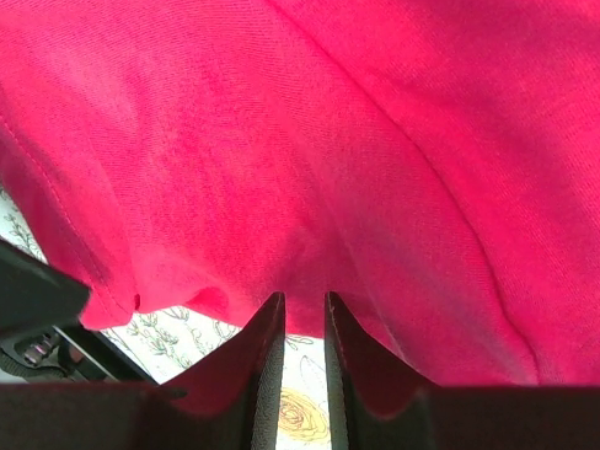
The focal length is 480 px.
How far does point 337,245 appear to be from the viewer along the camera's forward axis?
0.137 m

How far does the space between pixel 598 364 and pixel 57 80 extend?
0.168 meters

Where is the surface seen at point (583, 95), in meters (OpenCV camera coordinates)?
(0.053, -0.024, 0.089)

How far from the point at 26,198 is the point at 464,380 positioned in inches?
6.41

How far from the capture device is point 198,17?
110 mm

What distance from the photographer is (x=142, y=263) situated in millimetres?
167

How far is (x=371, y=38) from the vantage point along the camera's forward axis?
0.326 ft

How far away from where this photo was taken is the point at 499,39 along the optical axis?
0.090 m

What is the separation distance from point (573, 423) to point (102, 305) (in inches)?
7.40

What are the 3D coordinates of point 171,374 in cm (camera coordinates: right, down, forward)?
(-6.1, 7.1, 22.9)

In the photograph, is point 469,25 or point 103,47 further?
point 103,47

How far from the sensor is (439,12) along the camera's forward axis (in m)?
0.091

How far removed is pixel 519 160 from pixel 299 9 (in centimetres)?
5.6

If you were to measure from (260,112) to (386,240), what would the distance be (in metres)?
0.045

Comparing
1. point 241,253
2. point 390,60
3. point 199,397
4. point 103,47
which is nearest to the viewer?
point 199,397

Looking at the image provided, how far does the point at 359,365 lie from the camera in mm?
87

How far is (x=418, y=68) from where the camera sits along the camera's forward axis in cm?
10.0

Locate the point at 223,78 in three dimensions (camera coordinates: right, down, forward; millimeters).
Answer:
(-19, -36, 119)

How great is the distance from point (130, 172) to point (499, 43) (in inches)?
4.19

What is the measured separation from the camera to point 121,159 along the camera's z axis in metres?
0.147

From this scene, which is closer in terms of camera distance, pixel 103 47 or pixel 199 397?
pixel 199 397

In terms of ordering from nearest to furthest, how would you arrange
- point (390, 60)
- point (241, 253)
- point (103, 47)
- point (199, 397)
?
point (199, 397) < point (390, 60) < point (103, 47) < point (241, 253)

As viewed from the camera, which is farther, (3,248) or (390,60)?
(3,248)
